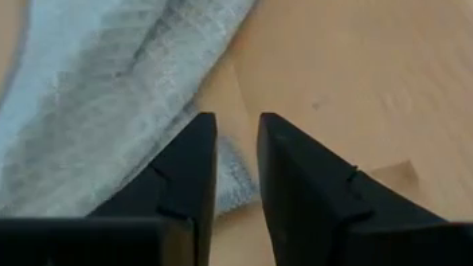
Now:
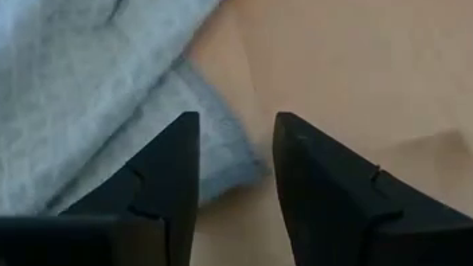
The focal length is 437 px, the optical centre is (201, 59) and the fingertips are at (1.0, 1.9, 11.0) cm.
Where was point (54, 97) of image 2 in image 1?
[88, 135]
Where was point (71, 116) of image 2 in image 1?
[103, 151]
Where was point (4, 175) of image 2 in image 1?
[51, 199]
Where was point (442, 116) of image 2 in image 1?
[396, 151]
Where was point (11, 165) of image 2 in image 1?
[56, 191]
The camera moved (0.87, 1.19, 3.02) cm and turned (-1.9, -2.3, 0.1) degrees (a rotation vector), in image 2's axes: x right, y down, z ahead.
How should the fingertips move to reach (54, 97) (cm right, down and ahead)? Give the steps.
Match in image 1: (88, 135)
Lens distortion: small
Corrected for the turn = (88, 135) rotated by (1.9, 2.3, -0.1) degrees = (107, 120)
Parallax in x = 107 - 54 = 53 px
Pixels from centre = 107 - 201 = -94 px
Depth = (focal length * move right - pixels from centre * move ahead) / parallax = (437 * 0.87 - (-94) * 3.02) / 53 = (380.19 - (-283.88)) / 53 = 664.07 / 53 = 12.5 cm
Right of the camera = (x - centre x) * depth / focal length = (54 - 201) * 12.5 / 437 = -4.2 cm
Down from the camera = (y - centre y) * depth / focal length = (97 - 59) * 12.5 / 437 = 1.1 cm
From the fingertips = (right, down, depth) - fingertips = (-4.2, 1.1, 12.5) - (1.0, 1.9, 11.0) = (-5.2, -0.8, 1.5) cm
Would closing now pinch that exact spot? no
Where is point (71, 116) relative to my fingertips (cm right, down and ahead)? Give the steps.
Match in image 1: (103, 151)
Lens distortion: small
Corrected for the turn = (103, 151) rotated by (1.9, 2.3, -0.1) degrees = (122, 135)
Parallax in x = 122 - 71 = 51 px
Pixels from centre = 122 - 201 = -79 px
Depth = (focal length * move right - pixels from centre * move ahead) / parallax = (437 * 0.87 - (-79) * 3.02) / 51 = (380.19 - (-238.58)) / 51 = 618.77 / 51 = 12.1 cm
Right of the camera = (x - centre x) * depth / focal length = (71 - 201) * 12.1 / 437 = -3.6 cm
Down from the camera = (y - centre y) * depth / focal length = (116 - 59) * 12.1 / 437 = 1.6 cm
From the fingertips = (right, down, depth) - fingertips = (-3.6, 1.6, 12.1) - (1.0, 1.9, 11.0) = (-4.6, -0.3, 1.1) cm
Would closing now pinch that exact spot? maybe
